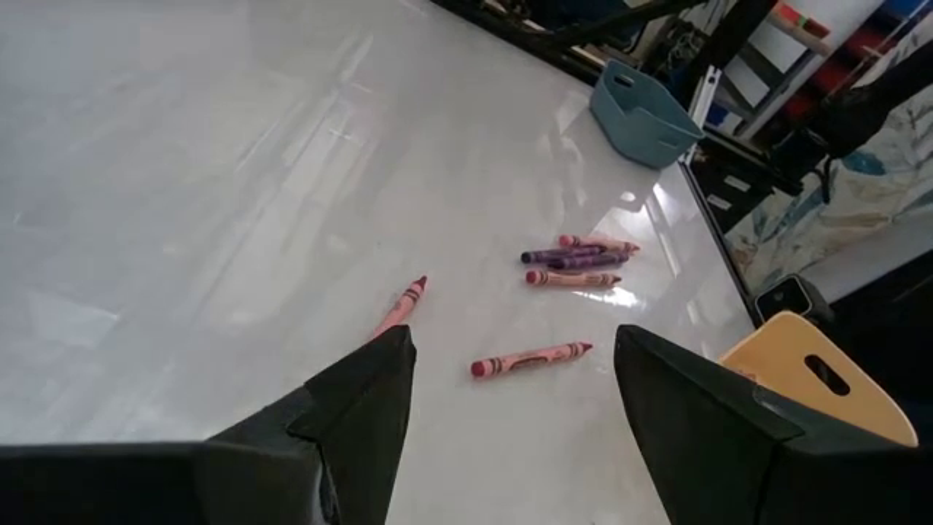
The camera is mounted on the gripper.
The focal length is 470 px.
Input: Which ways, and how much each, should the gripper shift so its fingertips land on the loose crayon located at (528, 358)?
Output: Go 2.4 centimetres to the right, 9.1 centimetres down and 14.9 centimetres forward.
